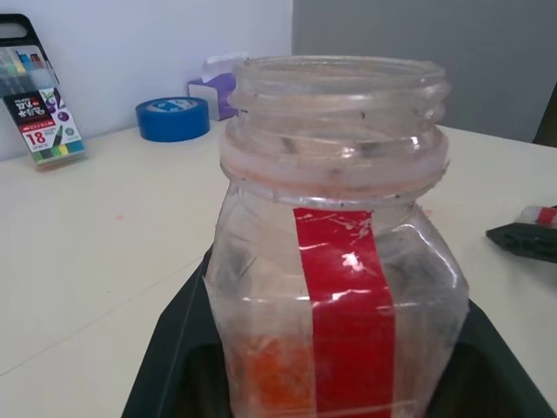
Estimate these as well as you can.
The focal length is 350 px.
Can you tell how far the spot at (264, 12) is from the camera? Approximately 762 mm
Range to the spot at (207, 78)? Approximately 655 mm
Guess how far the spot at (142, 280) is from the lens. Approximately 277 mm
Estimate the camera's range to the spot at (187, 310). Approximately 66 mm
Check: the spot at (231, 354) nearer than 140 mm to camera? Yes
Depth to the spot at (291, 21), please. Approximately 827 mm
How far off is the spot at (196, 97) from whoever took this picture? Approximately 672 mm
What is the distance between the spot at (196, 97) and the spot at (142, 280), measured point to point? Approximately 485 mm
